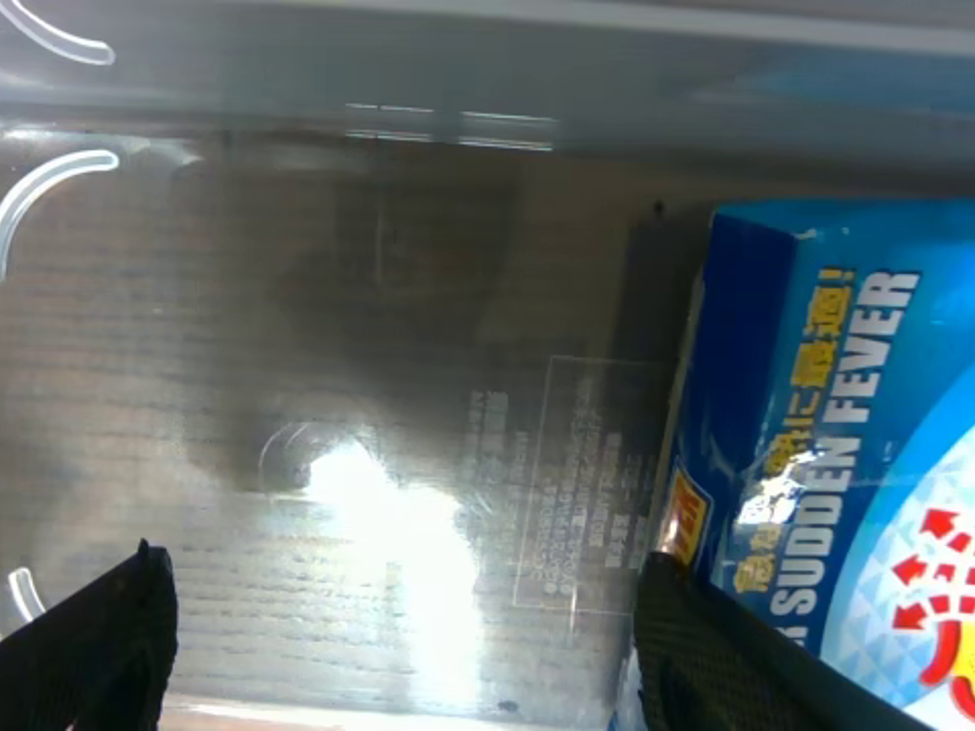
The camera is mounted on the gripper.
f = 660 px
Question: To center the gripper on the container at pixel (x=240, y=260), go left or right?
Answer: Left for the container.

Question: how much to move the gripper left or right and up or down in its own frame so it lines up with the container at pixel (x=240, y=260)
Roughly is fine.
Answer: It's 3 cm left and 4 cm up in the gripper's frame.

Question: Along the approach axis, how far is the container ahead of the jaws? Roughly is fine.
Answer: Around 3 cm forward.

